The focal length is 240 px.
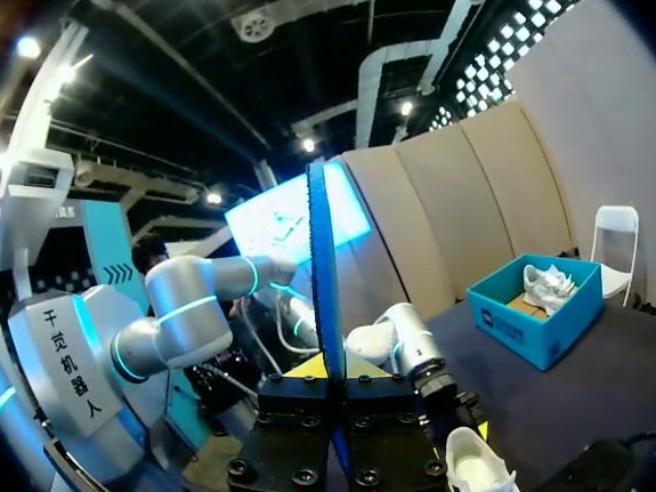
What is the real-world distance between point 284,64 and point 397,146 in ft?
8.76

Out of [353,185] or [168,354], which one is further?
[353,185]

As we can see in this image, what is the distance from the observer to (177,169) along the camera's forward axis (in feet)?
13.44

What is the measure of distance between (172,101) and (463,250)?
14.876 feet

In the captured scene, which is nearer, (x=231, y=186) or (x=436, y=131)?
(x=436, y=131)

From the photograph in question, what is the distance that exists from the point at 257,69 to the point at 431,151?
3058mm

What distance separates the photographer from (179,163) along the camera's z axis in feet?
13.17

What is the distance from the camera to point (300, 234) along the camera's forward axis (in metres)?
1.87

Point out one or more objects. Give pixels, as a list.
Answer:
- insole [324, 290]
- shoe [480, 469]

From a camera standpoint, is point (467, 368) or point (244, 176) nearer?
point (467, 368)

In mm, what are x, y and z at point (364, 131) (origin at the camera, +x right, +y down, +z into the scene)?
(886, -2889, 5532)

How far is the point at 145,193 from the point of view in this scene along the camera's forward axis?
12.942 ft

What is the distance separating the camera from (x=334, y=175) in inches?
73.72

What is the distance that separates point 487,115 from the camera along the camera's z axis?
1.87 meters

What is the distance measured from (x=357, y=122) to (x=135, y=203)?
5380mm

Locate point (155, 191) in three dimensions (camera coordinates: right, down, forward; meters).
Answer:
(-3.694, -1.243, 4.101)

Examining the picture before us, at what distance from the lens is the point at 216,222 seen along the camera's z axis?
5560 millimetres

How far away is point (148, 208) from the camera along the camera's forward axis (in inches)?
167.37
